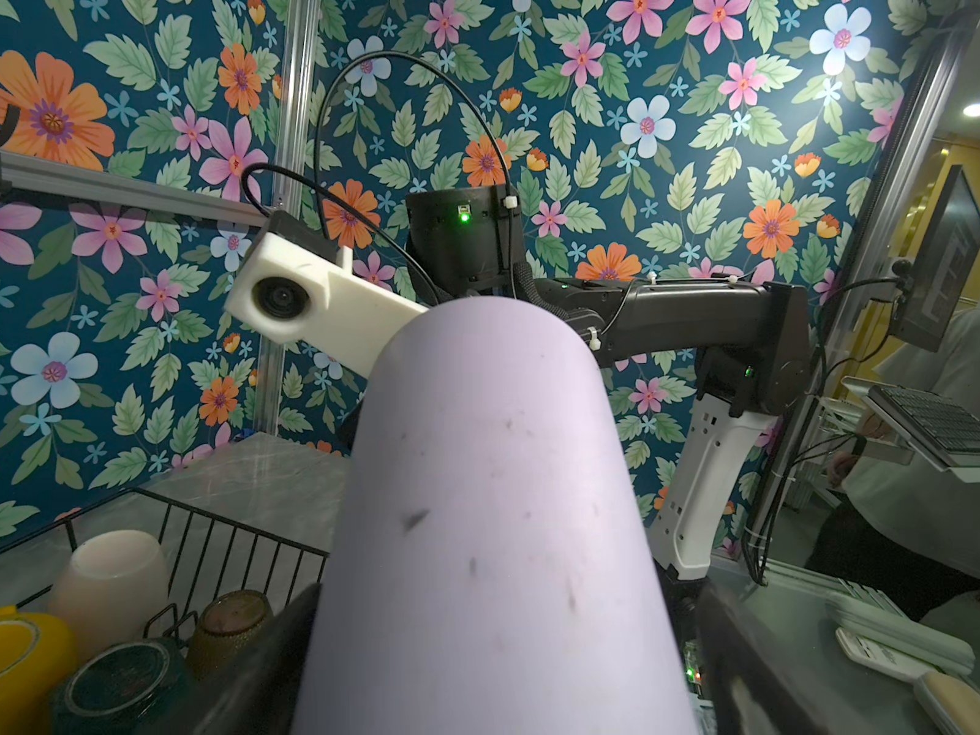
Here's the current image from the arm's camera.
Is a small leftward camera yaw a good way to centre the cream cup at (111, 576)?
Yes.
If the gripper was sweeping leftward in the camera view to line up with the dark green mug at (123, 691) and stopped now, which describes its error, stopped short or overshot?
Stopped short.
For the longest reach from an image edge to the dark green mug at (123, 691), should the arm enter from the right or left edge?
Right.
